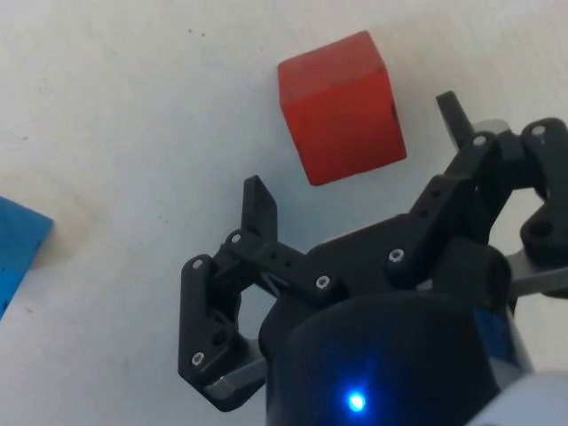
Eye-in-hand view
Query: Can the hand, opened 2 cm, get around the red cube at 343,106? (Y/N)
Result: N
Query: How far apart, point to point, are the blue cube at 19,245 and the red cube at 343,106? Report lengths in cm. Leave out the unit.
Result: 19.8
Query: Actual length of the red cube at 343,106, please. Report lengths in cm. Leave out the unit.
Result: 6.6
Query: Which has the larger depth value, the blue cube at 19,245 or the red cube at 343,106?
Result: blue cube
